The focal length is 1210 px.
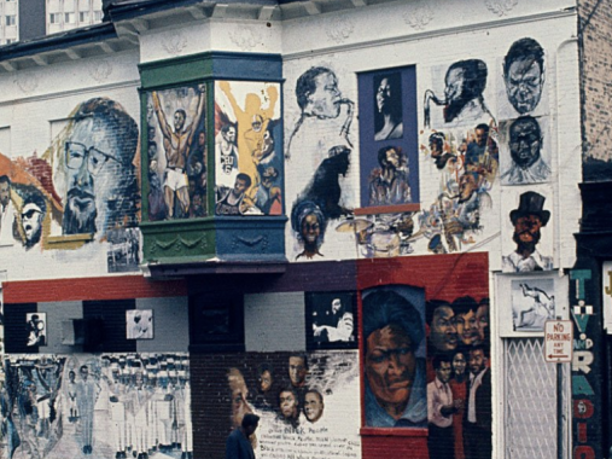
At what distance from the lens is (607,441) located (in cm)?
1762

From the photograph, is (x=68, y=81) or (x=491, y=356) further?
(x=68, y=81)

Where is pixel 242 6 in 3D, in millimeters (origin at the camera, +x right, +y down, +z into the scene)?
(-1086, -3780, 20556)

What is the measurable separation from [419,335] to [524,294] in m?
1.93

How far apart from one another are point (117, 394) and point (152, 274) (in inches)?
119

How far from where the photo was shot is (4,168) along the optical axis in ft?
80.6

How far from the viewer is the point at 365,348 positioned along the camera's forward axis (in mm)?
19949

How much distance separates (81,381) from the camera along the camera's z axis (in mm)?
23427

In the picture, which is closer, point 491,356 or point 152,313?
point 491,356

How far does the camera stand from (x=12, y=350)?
2451 cm

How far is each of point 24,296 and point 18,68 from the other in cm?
458

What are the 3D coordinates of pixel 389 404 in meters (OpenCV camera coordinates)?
(1.36, 2.85, 19.63)

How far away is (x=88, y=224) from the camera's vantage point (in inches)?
912

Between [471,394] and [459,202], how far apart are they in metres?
3.01

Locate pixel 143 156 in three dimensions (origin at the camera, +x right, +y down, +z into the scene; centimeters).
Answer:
(-288, -129, 2139)

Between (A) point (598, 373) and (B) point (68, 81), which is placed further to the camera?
(B) point (68, 81)

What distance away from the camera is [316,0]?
66.6ft

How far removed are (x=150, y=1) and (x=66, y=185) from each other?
449 centimetres

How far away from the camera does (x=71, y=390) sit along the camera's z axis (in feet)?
77.3

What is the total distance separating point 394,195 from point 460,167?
126 cm

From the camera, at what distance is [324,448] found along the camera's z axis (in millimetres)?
20332
